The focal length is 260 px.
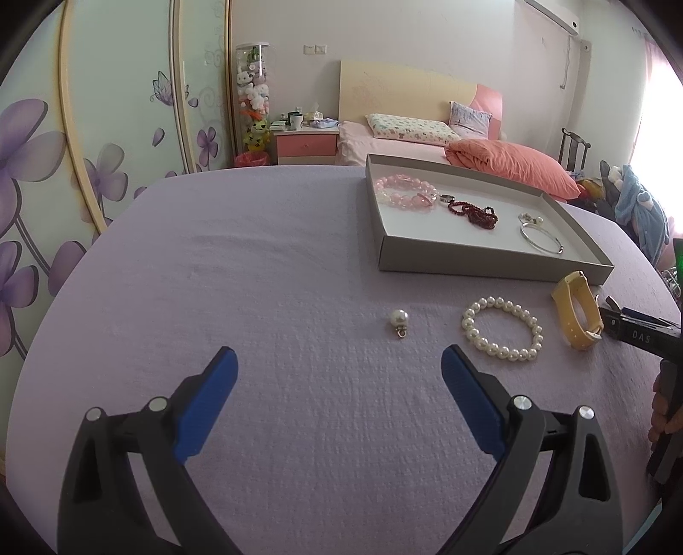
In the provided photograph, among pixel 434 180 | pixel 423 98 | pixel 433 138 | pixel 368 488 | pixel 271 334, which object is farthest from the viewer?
pixel 423 98

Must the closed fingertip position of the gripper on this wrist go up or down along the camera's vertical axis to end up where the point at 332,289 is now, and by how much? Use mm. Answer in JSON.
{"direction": "up", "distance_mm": 27}

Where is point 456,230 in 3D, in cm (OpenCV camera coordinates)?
(12.9, -5.3, 26.7)

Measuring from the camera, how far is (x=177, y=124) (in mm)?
1020

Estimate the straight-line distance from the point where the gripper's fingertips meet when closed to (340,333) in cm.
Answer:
4.0

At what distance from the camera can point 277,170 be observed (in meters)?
0.361

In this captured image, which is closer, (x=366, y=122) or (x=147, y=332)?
(x=147, y=332)

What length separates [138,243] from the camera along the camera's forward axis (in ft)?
0.757

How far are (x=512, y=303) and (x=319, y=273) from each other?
17.1 centimetres

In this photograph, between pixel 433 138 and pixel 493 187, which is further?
pixel 433 138

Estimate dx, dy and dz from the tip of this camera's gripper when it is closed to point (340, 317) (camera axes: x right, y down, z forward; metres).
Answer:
(0.000, -0.008, 0.049)

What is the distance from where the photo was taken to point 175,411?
0.061 meters

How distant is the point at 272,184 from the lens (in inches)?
12.85

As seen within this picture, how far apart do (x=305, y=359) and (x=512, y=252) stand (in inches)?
7.41

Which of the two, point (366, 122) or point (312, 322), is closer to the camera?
point (312, 322)

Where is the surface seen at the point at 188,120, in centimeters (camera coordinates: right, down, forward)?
(-84.0, -87.5, 107.2)

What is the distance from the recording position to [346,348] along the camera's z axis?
0.162m

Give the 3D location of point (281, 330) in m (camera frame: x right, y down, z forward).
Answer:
(-0.039, 0.034, 0.169)

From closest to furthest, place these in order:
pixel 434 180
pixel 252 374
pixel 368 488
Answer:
pixel 368 488 → pixel 252 374 → pixel 434 180

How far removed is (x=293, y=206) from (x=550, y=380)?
0.986 ft

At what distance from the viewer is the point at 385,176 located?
1.095 ft

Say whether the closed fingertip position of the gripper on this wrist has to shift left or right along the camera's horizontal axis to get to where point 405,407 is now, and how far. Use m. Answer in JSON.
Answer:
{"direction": "right", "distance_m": 0.037}

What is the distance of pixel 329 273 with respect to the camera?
211 mm

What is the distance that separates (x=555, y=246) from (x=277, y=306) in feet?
1.186

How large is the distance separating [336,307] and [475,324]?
0.106m

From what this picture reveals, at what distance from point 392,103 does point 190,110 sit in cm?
149.5

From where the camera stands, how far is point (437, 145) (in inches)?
62.69
